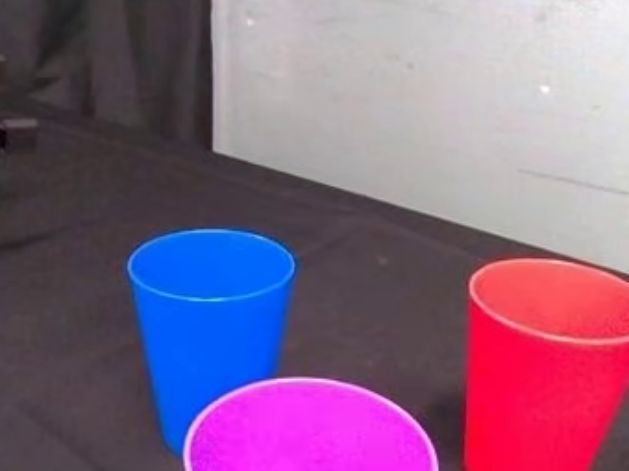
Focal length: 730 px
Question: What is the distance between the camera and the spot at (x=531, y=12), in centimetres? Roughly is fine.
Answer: 76 cm.

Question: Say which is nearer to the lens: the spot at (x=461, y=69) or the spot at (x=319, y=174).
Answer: The spot at (x=461, y=69).

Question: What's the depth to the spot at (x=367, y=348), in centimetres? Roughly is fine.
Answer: 38 cm.

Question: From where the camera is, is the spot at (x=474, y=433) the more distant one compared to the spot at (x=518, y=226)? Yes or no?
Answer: No.

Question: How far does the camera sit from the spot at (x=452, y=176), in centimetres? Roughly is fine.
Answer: 86 cm.

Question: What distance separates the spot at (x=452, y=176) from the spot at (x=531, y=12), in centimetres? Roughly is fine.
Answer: 19 cm.

